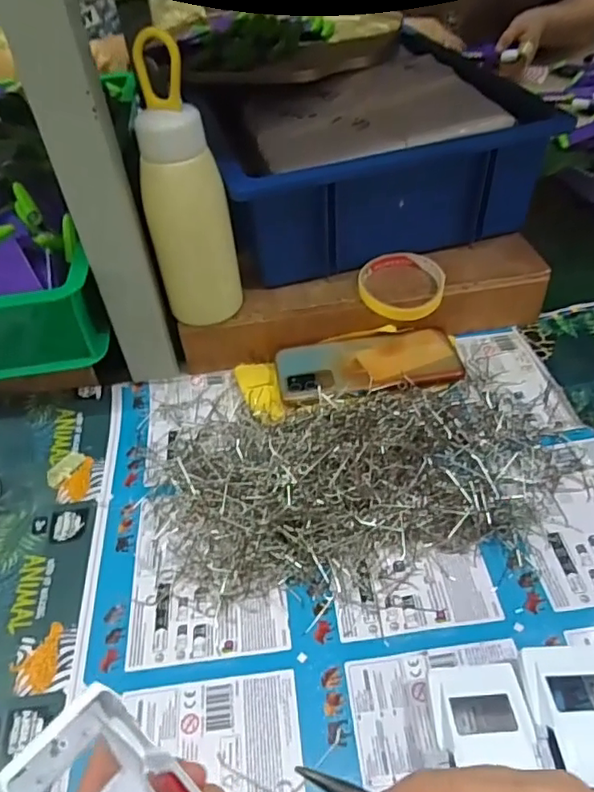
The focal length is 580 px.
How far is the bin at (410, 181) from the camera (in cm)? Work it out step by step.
Opposite edges: (226, 195), (572, 119)
Physical size: about 36.3 cm
Apparent size = sqrt((572 - 226)^2 + (195 - 119)^2) = 354 px
Depth = focal length * physical size / apparent size = 580 * 36.3 / 354 = 59.5 cm
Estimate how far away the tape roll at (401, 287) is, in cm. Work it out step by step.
Opposite edges: (357, 287), (445, 287)
Physical size: about 8.1 cm
Apparent size = 445 - 357 = 88 px
Depth = focal length * physical size / apparent size = 580 * 8.1 / 88 = 53.4 cm
